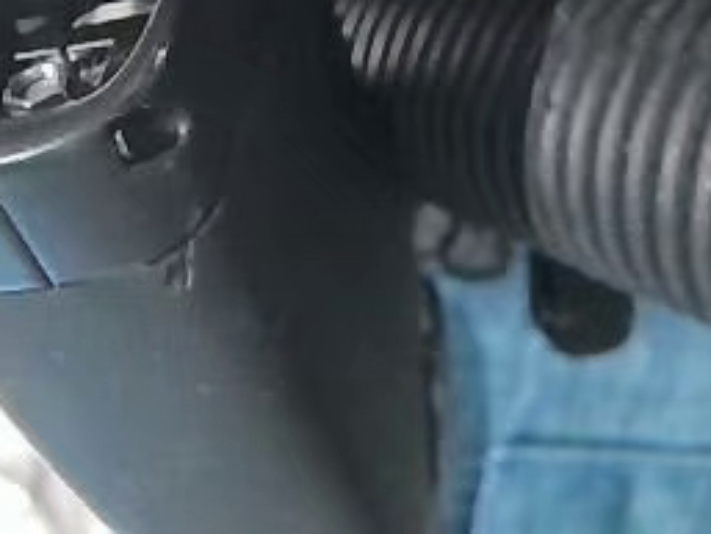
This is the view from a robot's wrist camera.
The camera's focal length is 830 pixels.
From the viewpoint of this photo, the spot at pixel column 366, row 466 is 8 centimetres away.
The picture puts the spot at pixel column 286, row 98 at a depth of 6 centimetres.
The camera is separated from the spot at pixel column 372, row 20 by 7 centimetres.
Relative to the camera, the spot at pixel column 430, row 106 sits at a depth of 7 centimetres.
